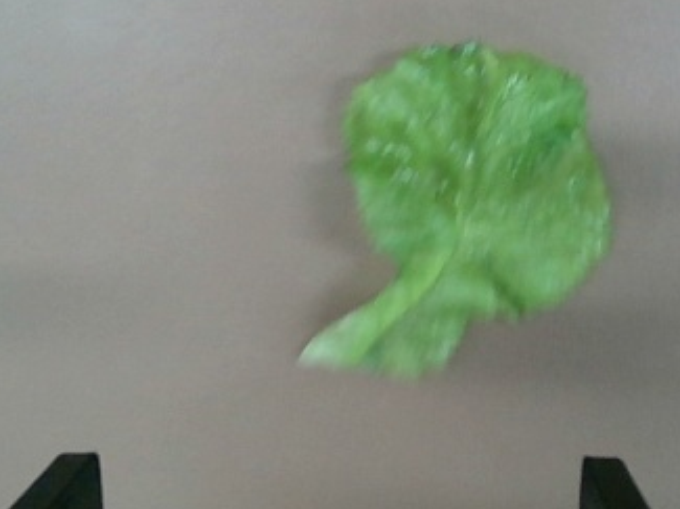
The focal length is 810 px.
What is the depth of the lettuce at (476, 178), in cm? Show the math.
True span ≈ 14.4 cm
Edge pixels: (442, 365), (500, 52)
Span in the image = √((500 − 442)² + (365 − 52)²) = 318 px
Distance from the camera = focal length × true span / span in the image = 810 × 14.4 / 318 = 36.7 cm
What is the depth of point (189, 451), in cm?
38.4
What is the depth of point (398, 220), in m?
0.35
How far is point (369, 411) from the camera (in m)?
0.39
